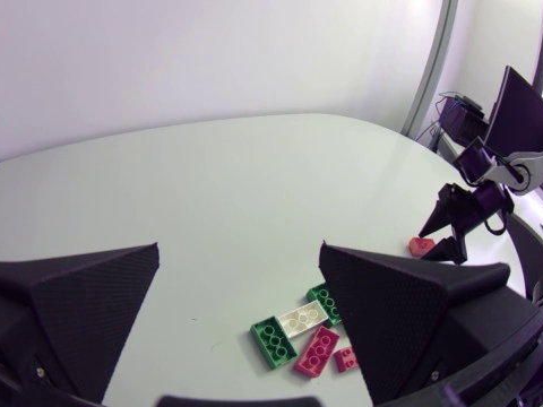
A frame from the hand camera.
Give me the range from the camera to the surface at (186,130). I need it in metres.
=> 0.628 metres
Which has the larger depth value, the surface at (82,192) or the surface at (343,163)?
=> the surface at (343,163)
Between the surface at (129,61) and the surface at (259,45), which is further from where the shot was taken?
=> the surface at (259,45)
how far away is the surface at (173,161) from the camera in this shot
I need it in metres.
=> 0.522 metres
